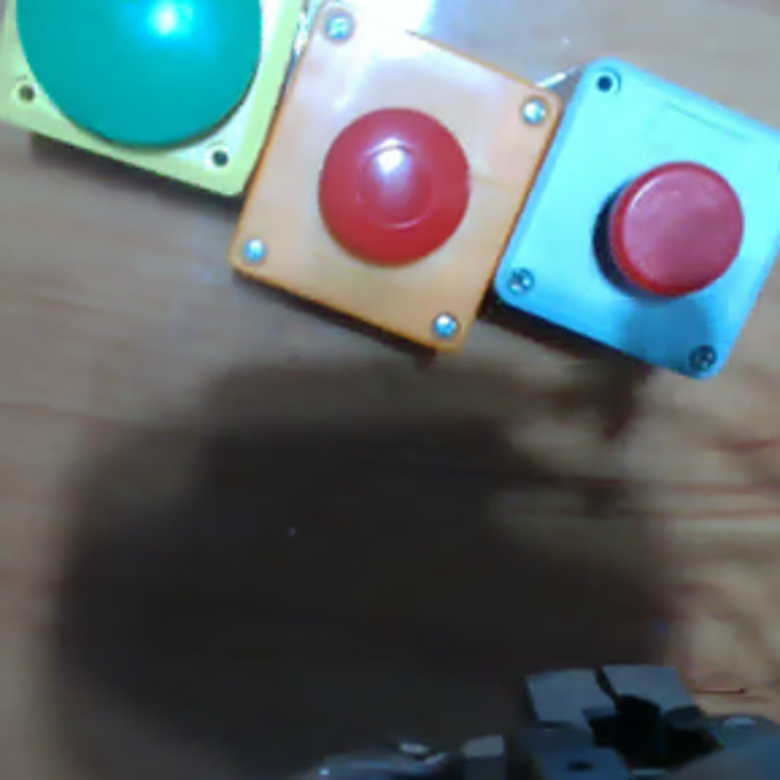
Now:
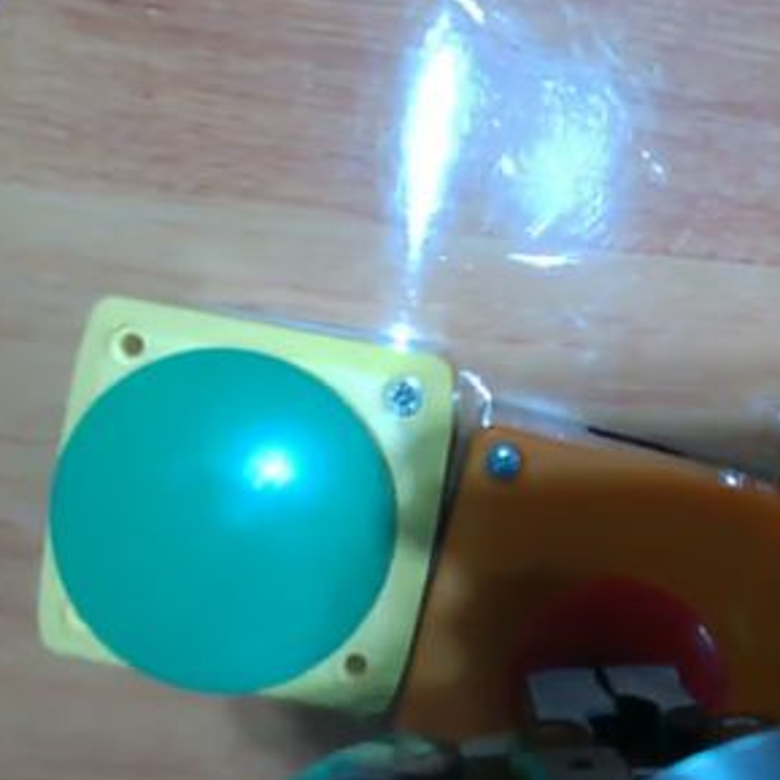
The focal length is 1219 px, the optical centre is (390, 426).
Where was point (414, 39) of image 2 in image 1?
out of view
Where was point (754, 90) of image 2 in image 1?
out of view
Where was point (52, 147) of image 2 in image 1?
out of view
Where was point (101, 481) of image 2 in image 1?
out of view
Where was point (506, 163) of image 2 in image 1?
out of view
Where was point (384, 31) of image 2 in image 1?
out of view
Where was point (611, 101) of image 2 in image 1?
out of view
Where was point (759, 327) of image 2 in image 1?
out of view
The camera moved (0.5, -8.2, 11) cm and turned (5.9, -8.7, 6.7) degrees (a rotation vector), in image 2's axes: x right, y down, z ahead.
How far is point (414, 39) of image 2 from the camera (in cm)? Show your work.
Same point in image 1: out of view, so can't triangulate
Estimated depth ≈ 28.7 cm
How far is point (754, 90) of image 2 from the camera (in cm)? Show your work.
Same point in image 1: out of view, so can't triangulate
Estimated depth ≈ 28.2 cm
